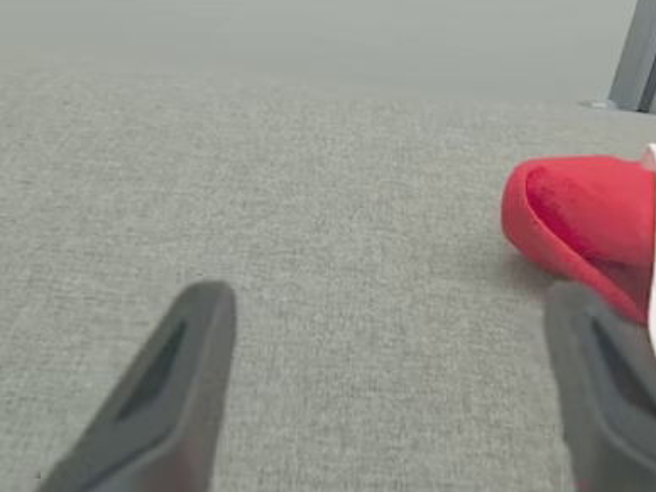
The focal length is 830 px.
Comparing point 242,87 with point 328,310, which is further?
point 242,87

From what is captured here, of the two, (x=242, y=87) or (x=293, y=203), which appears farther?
(x=242, y=87)

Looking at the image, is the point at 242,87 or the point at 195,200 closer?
the point at 195,200

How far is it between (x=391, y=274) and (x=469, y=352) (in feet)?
0.131

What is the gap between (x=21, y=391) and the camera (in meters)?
0.214

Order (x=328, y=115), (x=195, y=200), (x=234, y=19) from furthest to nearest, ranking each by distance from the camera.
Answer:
1. (x=234, y=19)
2. (x=328, y=115)
3. (x=195, y=200)

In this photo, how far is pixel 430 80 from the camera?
0.692 meters

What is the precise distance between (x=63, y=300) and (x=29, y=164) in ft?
0.268

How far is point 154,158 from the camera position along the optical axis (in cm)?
31.4

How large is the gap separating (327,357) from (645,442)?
155 millimetres

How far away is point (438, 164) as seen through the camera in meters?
0.318

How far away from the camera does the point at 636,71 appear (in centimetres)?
67.7

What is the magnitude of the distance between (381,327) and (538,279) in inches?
2.27

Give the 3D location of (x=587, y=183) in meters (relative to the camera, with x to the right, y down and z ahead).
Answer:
(0.075, -0.018, 0.235)

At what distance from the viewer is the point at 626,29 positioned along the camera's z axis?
65.7cm

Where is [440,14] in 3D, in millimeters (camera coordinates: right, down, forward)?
(90, -186, 662)

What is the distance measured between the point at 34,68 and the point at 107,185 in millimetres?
115

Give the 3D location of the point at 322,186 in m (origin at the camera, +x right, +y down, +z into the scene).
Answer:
(-0.002, -0.021, 0.301)

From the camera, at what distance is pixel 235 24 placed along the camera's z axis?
0.683 meters

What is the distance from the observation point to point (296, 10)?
67.1 centimetres

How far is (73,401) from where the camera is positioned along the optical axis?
212 mm

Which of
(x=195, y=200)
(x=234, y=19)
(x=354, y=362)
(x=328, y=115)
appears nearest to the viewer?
(x=354, y=362)

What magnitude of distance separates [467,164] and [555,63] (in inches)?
15.82
